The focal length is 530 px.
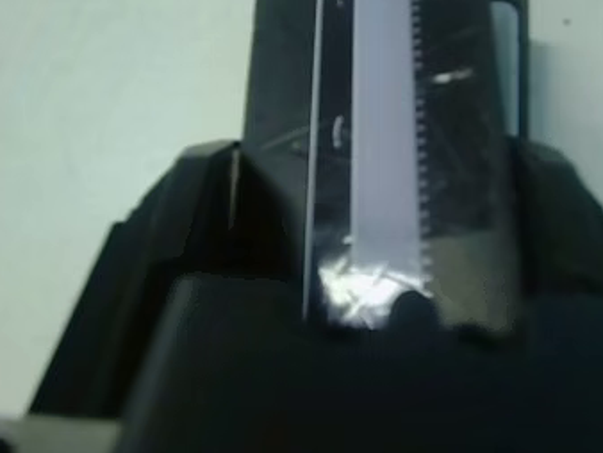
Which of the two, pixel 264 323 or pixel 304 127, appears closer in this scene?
pixel 264 323

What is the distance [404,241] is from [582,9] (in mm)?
116

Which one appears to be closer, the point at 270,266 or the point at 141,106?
the point at 270,266

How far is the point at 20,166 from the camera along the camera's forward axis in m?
0.21

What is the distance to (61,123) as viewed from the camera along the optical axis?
0.674 feet

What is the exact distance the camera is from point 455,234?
0.09m

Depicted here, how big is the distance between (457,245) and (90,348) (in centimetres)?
5.5

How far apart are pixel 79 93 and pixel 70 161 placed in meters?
0.03

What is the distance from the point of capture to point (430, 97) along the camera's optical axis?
0.10 metres

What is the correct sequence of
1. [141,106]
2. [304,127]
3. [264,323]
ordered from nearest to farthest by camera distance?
1. [264,323]
2. [304,127]
3. [141,106]

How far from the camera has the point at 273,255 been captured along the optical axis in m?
0.10

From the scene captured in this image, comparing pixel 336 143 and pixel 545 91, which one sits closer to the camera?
pixel 336 143

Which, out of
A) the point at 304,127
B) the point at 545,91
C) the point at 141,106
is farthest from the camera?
the point at 141,106

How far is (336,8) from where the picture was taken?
0.11 m

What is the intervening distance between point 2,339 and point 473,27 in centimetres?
17.8

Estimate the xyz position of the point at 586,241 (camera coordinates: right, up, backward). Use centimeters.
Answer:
(4.2, -0.2, -7.3)

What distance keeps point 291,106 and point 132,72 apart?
0.12 meters

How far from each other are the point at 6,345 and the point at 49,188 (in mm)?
54

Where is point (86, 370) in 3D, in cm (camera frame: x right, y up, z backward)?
(-2.5, -1.7, -6.7)

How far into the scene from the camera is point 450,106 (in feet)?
0.31

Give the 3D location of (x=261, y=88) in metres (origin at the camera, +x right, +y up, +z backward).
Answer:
(-0.008, 0.029, -0.110)

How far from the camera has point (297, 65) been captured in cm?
10.8

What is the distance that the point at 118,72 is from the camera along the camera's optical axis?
0.20m
